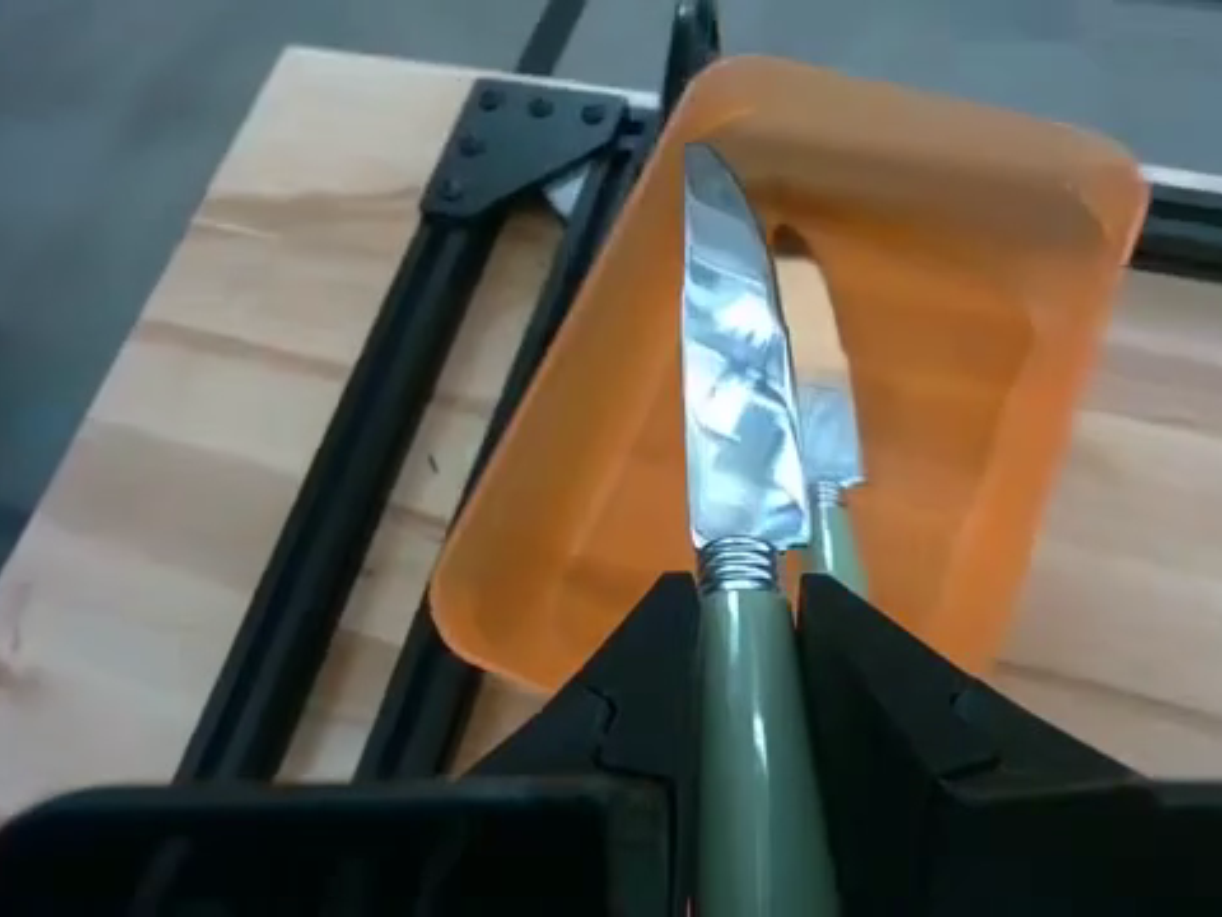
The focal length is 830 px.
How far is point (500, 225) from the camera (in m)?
0.304
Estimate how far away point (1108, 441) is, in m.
0.249
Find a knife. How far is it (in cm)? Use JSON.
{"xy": [762, 839], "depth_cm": 7.9}
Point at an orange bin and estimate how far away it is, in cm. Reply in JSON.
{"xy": [961, 205], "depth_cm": 24.4}
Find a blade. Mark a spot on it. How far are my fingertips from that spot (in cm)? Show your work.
Where the fingertips would meet: at (748, 610), depth ≈ 11.0 cm
Blade: at (747, 485), depth ≈ 11.1 cm
Forward = object depth - fingertip depth = 11.1 - 11.0 = 0.1 cm
Right of the fingertips ≈ 0.0 cm
Down from the fingertips ≈ -1.7 cm
Straight-line distance = sqrt(forward^2 + right^2 + down^2) = sqrt(0.1^2 + 0.0^2 + (-1.7)^2) = 1.7 cm
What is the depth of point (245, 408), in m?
0.301
